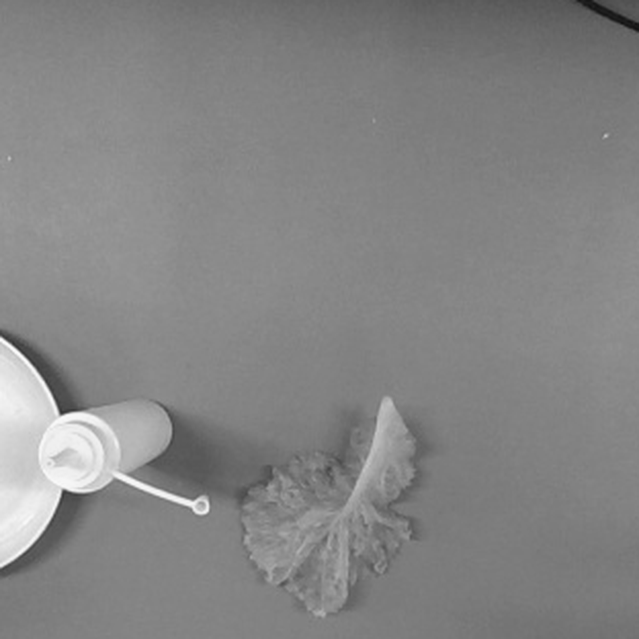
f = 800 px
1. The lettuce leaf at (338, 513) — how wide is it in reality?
about 14 cm
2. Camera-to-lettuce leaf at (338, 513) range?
about 59 cm
